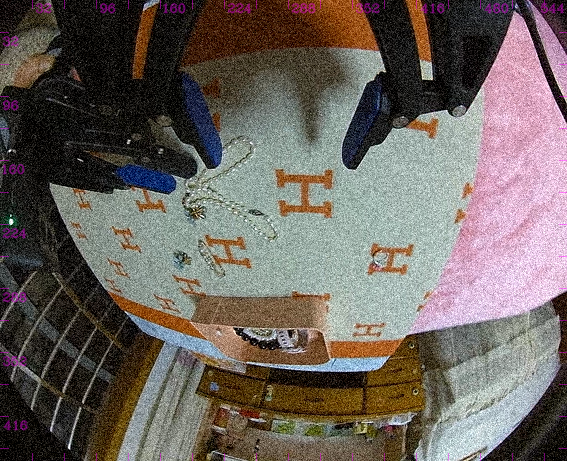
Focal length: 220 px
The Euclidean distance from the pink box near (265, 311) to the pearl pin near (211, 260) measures 0.091m.
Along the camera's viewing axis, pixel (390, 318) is 0.264m out.
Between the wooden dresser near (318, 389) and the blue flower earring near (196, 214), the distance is 1.070m.
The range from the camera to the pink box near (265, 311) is 0.248m.
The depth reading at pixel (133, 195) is 0.213m.
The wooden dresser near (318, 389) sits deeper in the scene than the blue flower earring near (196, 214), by 0.616m.
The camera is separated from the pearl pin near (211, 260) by 0.245m.
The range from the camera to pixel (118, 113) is 0.081m.
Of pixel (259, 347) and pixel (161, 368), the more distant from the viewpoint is pixel (161, 368).
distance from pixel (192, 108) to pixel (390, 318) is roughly 0.326m
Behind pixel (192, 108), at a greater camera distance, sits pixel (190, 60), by 0.056m.
